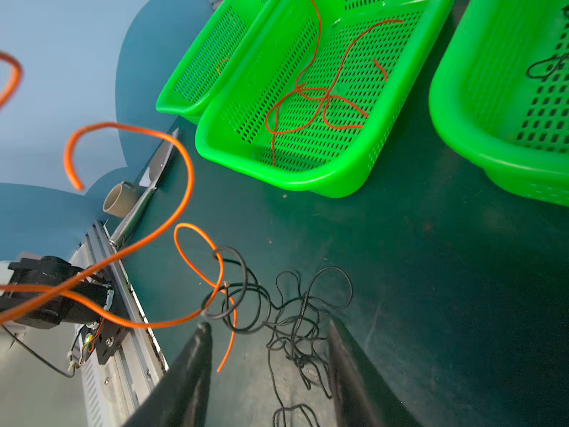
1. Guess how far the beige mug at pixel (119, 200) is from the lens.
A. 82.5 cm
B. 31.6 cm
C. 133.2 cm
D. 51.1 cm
D. 51.1 cm
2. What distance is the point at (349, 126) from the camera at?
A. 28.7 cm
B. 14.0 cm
A. 28.7 cm
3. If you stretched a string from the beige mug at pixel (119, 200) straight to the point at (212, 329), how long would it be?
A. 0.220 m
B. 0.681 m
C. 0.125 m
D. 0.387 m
D. 0.387 m
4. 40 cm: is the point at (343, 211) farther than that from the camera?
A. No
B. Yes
A. No
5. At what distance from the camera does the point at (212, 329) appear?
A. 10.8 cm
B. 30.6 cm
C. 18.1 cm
B. 30.6 cm
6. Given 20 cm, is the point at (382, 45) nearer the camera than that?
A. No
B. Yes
A. No
